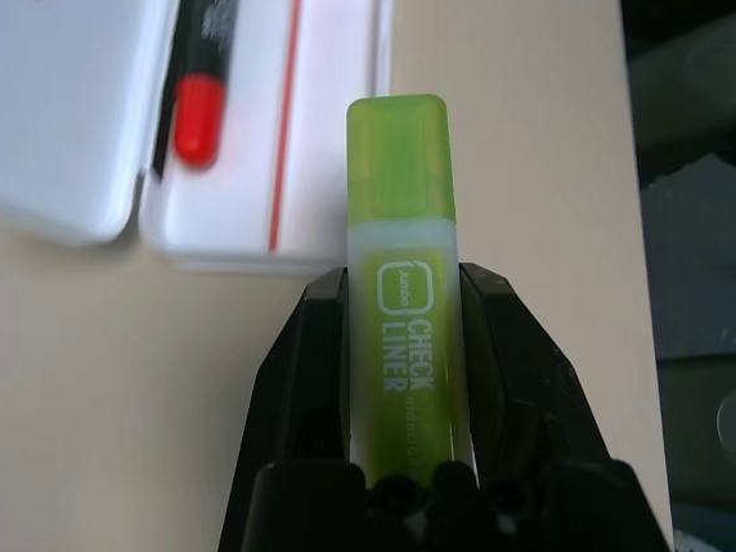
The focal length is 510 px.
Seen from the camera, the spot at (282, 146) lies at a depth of 7.7 in.
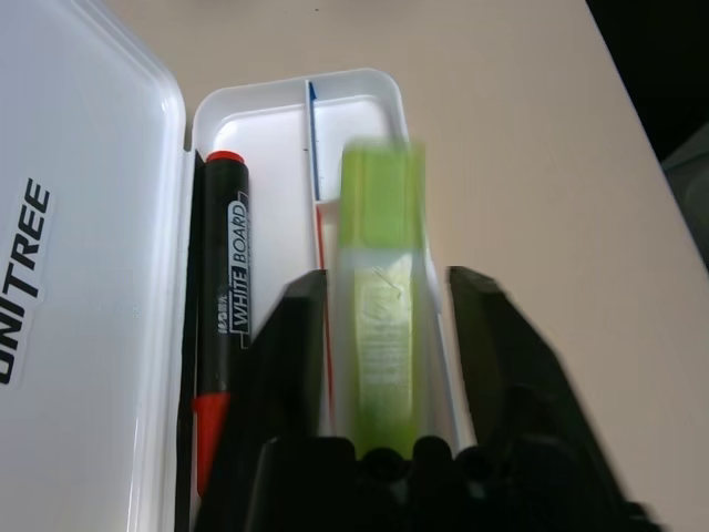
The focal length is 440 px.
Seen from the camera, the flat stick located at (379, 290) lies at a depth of 5.4 in.
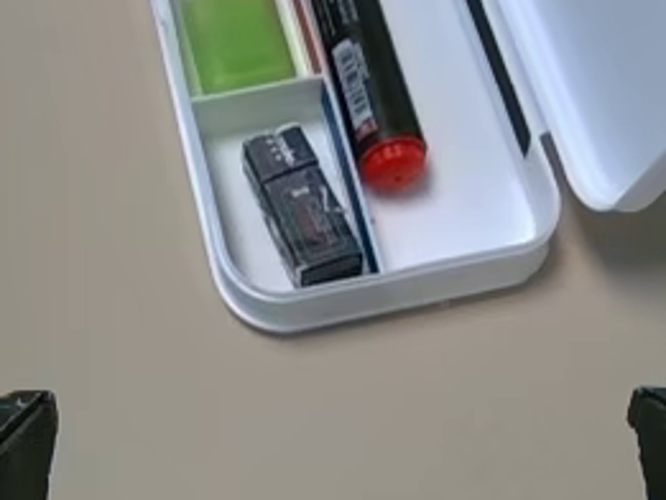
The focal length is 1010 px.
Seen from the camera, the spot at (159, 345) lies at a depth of 9.4 in.
